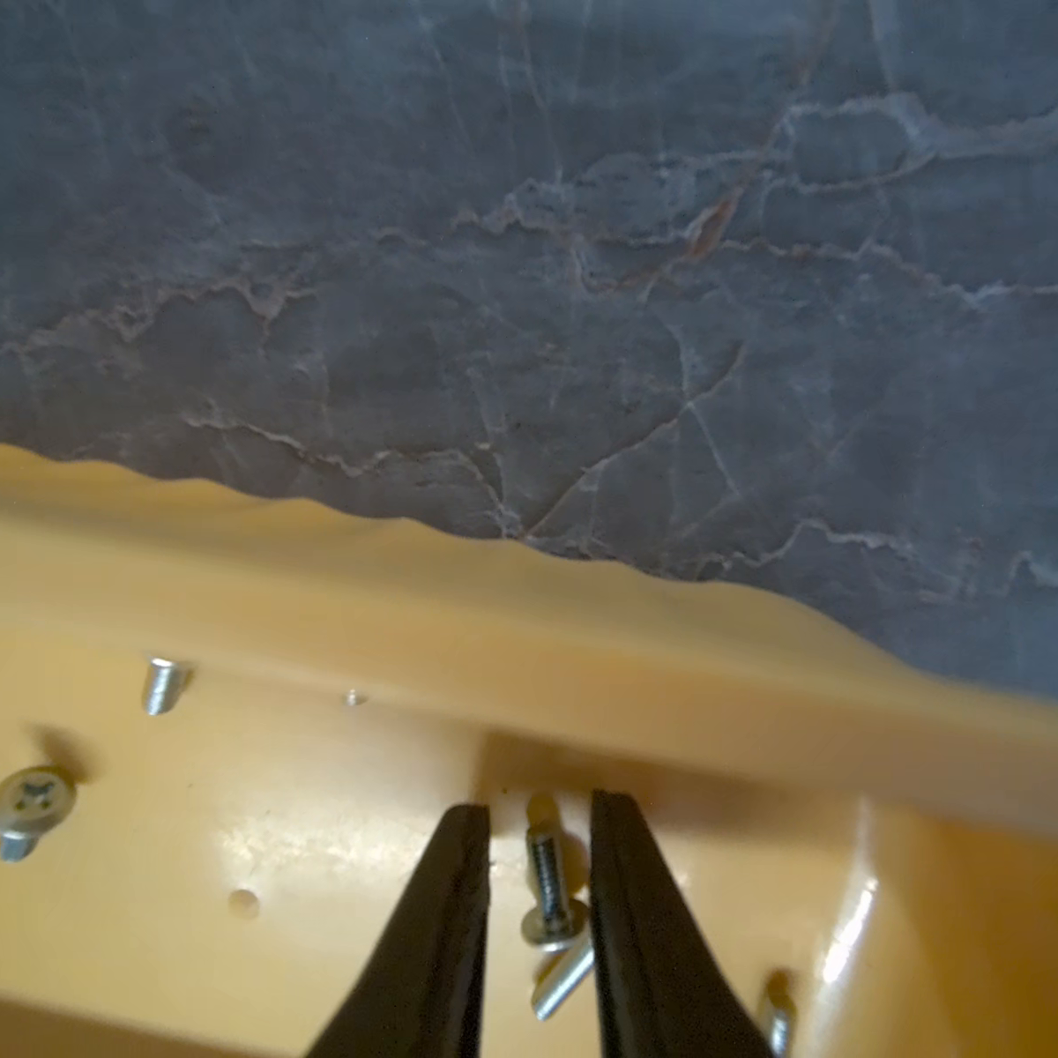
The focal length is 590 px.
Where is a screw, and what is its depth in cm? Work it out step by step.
Position in the image: (555, 920)
Endpoints: (552, 951), (559, 827)
Size in pixels = √((559 - 552)² + (951 - 827)²) = 124 px
Physical size ≈ 2.0 cm
Depth = focal length × physical size / size in pixels = 590 × 2.0 / 124 = 9.5 cm
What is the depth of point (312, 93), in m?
0.09
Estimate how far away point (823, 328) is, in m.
0.09
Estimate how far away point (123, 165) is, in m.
0.09
